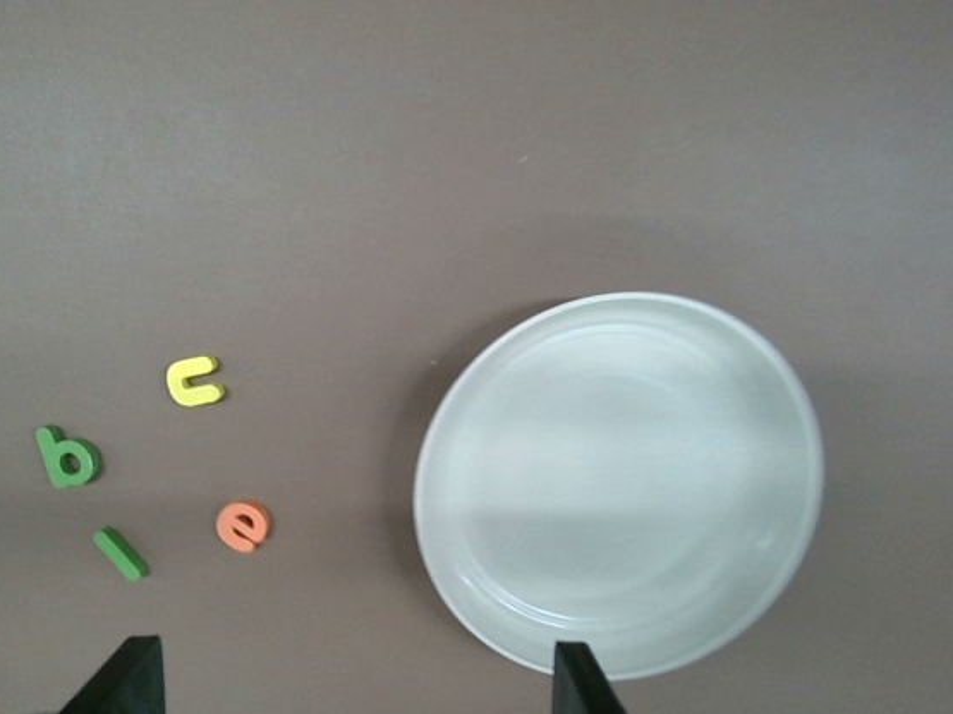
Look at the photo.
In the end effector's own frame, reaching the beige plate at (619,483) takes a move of 12.1 centimetres to the right, 0.4 centimetres up and 17.8 centimetres forward.
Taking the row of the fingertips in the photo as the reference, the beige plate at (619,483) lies above it.
